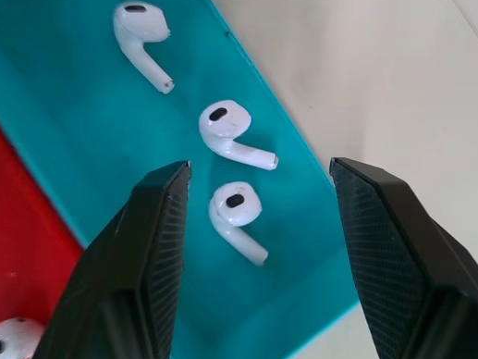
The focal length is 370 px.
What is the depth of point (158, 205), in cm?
7.1
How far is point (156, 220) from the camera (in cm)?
6.8
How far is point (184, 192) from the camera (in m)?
0.102
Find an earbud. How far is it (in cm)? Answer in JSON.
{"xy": [140, 21], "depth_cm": 15.7}
